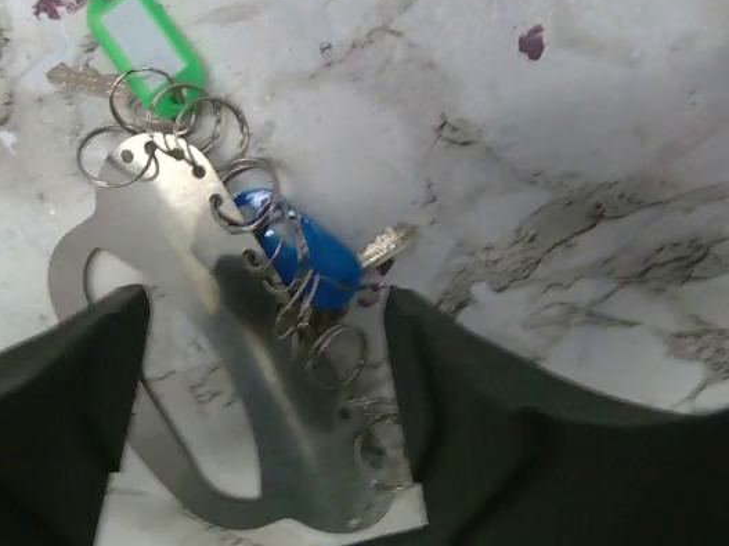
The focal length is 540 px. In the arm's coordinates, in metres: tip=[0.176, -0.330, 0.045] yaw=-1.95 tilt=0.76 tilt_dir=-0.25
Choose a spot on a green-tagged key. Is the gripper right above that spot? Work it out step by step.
Green-tagged key: pixel (130, 25)
Where the gripper would land: (280, 280)
Offset right in the picture ≈ -0.047 m
Offset up in the picture ≈ 0.081 m
Picture right, in the arm's axes = (cos(yaw), sin(yaw)) = (cos(-1.95), sin(-1.95)) = (-0.370, -0.929)
Picture up, in the arm's axes = (-sin(yaw), cos(yaw)) = (0.929, -0.370)
Move = offset right × picture right + offset up × picture up = -0.047 × (-0.370, -0.929) + 0.081 × (0.929, -0.370) = (0.093, 0.014) m
Goal = tip + move = (0.176, -0.330) + (0.093, 0.014) = (0.269, -0.316) m
Length of the move = √(0.093² + 0.014²) = 0.094 m
Lined up (within 0.02 m)? 0.094 ≥ 0.02, so no
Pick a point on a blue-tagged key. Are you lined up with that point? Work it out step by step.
Blue-tagged key: pixel (334, 263)
Where the gripper would land: (280, 280)
Offset right in the picture ≈ 0.018 m
Offset up in the picture ≈ 0.006 m
Picture right, in the arm's axes = (cos(yaw), sin(yaw)) = (cos(-1.95), sin(-1.95)) = (-0.370, -0.929)
Picture up, in the arm's axes = (-sin(yaw), cos(yaw)) = (0.929, -0.370)
Move = offset right × picture right + offset up × picture up = 0.018 × (-0.370, -0.929) + 0.006 × (0.929, -0.370) = (-0.001, -0.019) m
Goal = tip + move = (0.176, -0.330) + (-0.001, -0.019) = (0.175, -0.349) m
Length of the move = √((-0.001)² + (-0.019)²) = 0.019 m
Lined up (within 0.02 m)? 0.019 < 0.02, so yes
